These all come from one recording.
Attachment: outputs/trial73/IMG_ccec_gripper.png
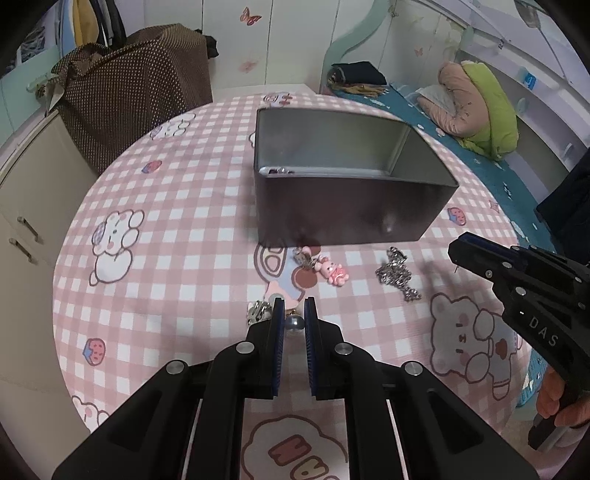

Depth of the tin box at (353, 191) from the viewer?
0.128 m
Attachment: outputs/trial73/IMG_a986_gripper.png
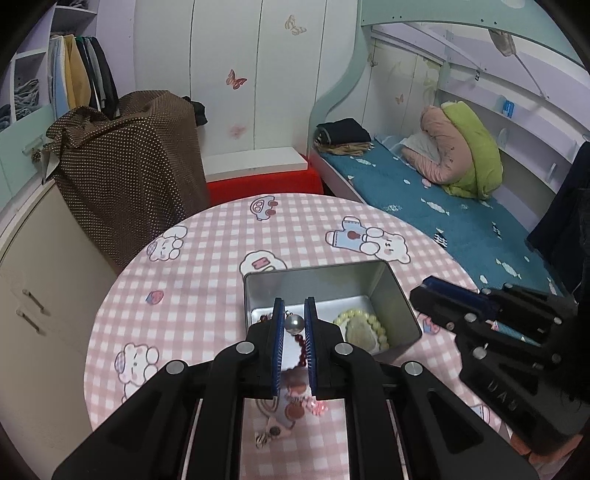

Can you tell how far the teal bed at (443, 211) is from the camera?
0.980 m
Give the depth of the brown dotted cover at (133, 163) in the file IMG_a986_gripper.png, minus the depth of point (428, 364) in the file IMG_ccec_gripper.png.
0.422 m
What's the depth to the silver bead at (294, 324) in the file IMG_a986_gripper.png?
0.127 m
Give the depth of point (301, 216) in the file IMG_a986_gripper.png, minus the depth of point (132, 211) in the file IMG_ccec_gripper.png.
0.204 m
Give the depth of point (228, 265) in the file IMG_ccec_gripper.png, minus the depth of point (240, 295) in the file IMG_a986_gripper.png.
-0.106 m
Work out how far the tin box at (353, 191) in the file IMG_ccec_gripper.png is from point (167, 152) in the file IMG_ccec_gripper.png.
0.232 m
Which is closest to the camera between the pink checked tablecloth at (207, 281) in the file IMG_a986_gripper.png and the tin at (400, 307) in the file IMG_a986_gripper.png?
The tin
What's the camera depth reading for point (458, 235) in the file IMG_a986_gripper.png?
0.849 m
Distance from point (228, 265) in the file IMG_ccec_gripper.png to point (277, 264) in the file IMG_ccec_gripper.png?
0.036 m
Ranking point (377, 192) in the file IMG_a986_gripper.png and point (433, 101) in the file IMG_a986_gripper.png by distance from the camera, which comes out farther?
Point (433, 101) in the file IMG_a986_gripper.png
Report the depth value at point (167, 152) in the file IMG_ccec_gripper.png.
0.230 m
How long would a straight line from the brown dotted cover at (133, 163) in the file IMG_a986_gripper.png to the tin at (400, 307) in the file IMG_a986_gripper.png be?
0.779 m
